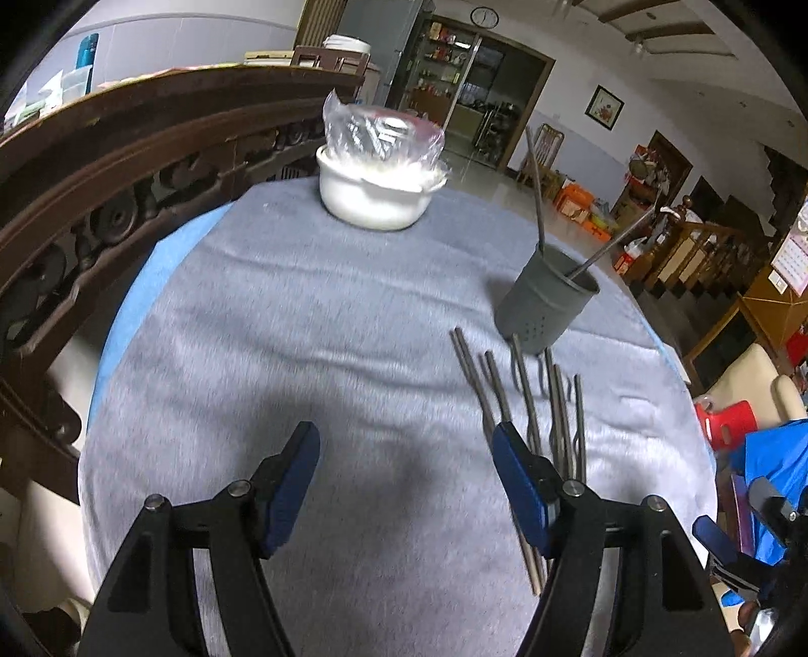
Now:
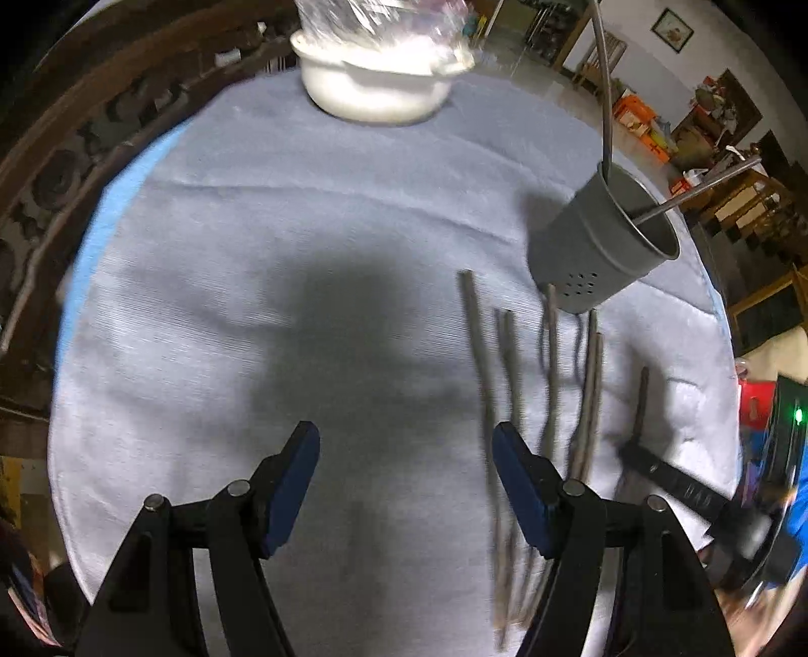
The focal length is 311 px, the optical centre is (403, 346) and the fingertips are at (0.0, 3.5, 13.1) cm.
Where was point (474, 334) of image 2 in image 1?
[467, 368]
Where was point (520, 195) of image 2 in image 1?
[484, 280]
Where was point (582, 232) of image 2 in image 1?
[529, 291]
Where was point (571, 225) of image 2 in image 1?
[522, 288]
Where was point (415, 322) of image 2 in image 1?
[424, 362]
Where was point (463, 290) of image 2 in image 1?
[455, 342]
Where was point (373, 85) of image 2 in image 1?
[380, 198]
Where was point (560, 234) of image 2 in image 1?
[514, 296]
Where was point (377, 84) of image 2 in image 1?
[382, 198]
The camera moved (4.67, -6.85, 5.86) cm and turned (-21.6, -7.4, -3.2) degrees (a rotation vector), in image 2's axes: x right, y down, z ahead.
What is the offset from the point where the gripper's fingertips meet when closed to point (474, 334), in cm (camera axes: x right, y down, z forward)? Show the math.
In image 1: (467, 368)
Lens distortion: small
Corrected for the turn = (467, 368) rotated by (21.6, 7.4, 3.2) degrees = (517, 251)
Parallax in y = 251 - 334 = -83 px
Pixels from centre = 251 - 346 = -95 px
Depth = (focal length * move down - pixels from centre * move ahead) / parallax = (311 * (-6.85) - (-95) * 5.86) / (-83) = (-2130.35 - (-556.7)) / (-83) = -1573.65 / (-83) = 19.0 cm
Right of the camera = (x - centre x) * depth / focal length = (474 - 403) * 19.0 / 311 = 4.3 cm
Down from the camera = (y - centre y) * depth / focal length = (334 - 346) * 19.0 / 311 = -0.7 cm
From the fingertips = (right, down, depth) - fingertips = (4.3, -0.7, 19.0) - (0.0, 3.5, 13.1) = (4.3, -4.2, 5.9) cm
Between the fingers? no
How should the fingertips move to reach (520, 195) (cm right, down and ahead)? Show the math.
In image 1: (484, 280)
Lens distortion: too large to triangulate
Estimated depth ≈ 25.2 cm
Right of the camera ≈ 11.0 cm
Down from the camera ≈ -14.2 cm
From the fingertips = (right, down, depth) - fingertips = (11.0, -14.2, 25.2) - (0.0, 3.5, 13.1) = (11.0, -17.7, 12.1) cm
Between the fingers? no
